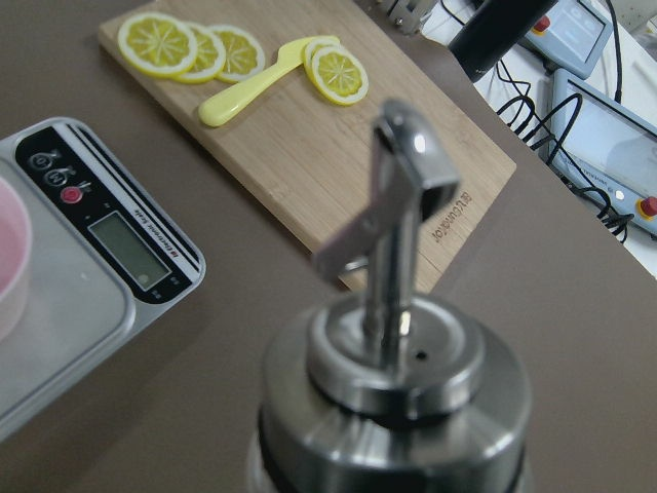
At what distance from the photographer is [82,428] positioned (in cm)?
27.4

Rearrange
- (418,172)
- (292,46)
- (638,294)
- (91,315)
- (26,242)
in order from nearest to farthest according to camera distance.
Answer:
1. (418,172)
2. (26,242)
3. (91,315)
4. (292,46)
5. (638,294)

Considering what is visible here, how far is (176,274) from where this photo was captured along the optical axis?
0.307 metres

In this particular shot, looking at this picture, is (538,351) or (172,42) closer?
(172,42)

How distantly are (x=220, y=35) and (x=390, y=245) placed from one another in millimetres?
331

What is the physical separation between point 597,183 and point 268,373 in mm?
685

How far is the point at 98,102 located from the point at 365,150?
0.216 metres

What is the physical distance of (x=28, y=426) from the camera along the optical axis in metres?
0.264

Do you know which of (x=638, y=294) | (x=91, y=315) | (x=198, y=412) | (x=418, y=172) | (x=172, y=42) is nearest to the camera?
(x=418, y=172)

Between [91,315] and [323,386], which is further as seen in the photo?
[91,315]

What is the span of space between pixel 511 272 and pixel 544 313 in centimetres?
4.9

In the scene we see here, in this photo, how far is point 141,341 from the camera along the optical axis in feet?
0.997

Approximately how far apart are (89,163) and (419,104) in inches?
11.95

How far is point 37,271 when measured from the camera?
261mm

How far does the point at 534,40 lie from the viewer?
77.8 centimetres

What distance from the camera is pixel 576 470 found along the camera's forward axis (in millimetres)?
398

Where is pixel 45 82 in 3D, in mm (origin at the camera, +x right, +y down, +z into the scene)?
(-206, -118, 344)

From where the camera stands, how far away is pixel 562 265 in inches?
19.15

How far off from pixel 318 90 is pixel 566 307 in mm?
316

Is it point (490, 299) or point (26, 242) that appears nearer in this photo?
point (26, 242)

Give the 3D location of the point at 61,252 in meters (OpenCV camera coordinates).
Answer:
(-0.153, 0.004, 0.269)

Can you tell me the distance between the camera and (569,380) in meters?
0.433

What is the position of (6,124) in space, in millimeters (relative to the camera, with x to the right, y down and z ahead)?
(-220, -82, 321)
